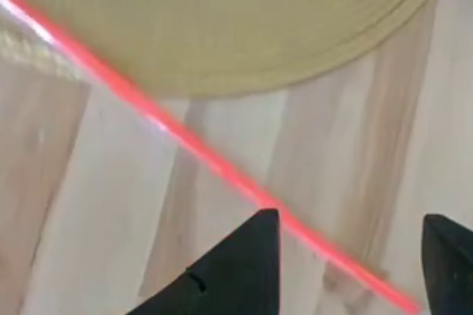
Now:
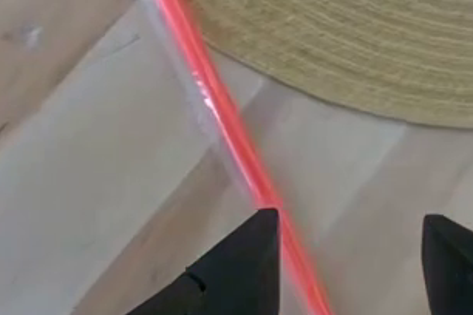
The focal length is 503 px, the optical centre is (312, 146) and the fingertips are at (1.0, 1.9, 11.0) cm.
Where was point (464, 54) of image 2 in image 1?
[300, 30]
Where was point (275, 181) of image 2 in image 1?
[224, 155]
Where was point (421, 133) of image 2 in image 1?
[297, 89]
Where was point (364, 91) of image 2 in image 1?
[249, 80]
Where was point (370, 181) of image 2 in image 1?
[279, 132]
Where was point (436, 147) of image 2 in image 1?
[310, 94]
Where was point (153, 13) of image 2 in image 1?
[106, 91]
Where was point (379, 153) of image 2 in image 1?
[277, 112]
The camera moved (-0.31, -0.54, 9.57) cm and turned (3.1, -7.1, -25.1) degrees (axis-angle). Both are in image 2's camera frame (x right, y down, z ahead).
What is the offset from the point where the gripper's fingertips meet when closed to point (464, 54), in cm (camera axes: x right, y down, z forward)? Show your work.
Same point in image 1: (300, 30)
Lens distortion: small
Corrected for the turn = (300, 30) rotated by (-3.1, 7.1, 25.1) degrees = (405, 76)
Disparity in x = 405 − 464 = -59 px
Pixels from centre = 405 − 312 = 93 px
Depth = (focal length × move right − pixels from centre × move ahead) ÷ disparity = (503 × (-0.31) − 93 × 9.57) ÷ (-59) = (-155.93 − 890.01) ÷ (-59) = -1045.94 ÷ (-59) = 17.7 cm
Right of the camera = (x − centre x) × depth ÷ focal length = (464 − 312) × 17.7 ÷ 503 = 5.3 cm
Down from the camera = (y − centre y) × depth ÷ focal length = (54 − 146) × 17.7 ÷ 503 = -3.2 cm
Offset = (right, down, depth) − fingertips = (5.3, -3.2, 17.7) − (1.0, 1.9, 11.0) = (4.3, -5.1, 6.7) cm
Between the fingers? no
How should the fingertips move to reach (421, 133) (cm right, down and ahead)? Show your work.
Same point in image 1: (297, 89)
Lens distortion: small
Corrected for the turn = (297, 89) rotated by (-3.1, 7.1, 25.1) degrees = (377, 128)
Disparity in x = 377 − 421 = -44 px
Pixels from centre = 377 − 312 = 65 px
Depth = (focal length × move right − pixels from centre × move ahead) ÷ disparity = (503 × (-0.31) − 65 × 9.57) ÷ (-44) = (-155.93 − 622.05) ÷ (-44) = -777.98 ÷ (-44) = 17.7 cm
Right of the camera = (x − centre x) × depth ÷ focal length = (421 − 312) × 17.7 ÷ 503 = 3.8 cm
Down from the camera = (y − centre y) × depth ÷ focal length = (133 − 146) × 17.7 ÷ 503 = -0.5 cm
Offset = (right, down, depth) − fingertips = (3.8, -0.5, 17.7) − (1.0, 1.9, 11.0) = (2.8, -2.4, 6.7) cm
Between the fingers? no
